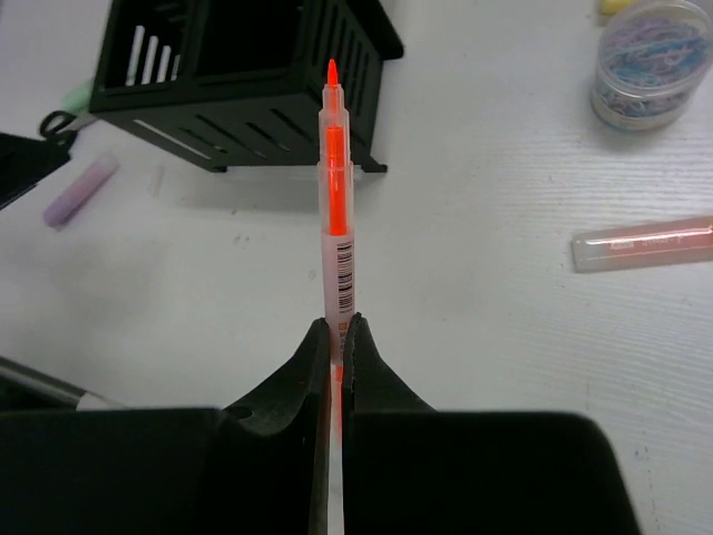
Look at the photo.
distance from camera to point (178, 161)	456 mm
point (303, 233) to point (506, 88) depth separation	55 mm
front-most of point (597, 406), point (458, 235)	point (597, 406)
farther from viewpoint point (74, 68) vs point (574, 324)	point (74, 68)
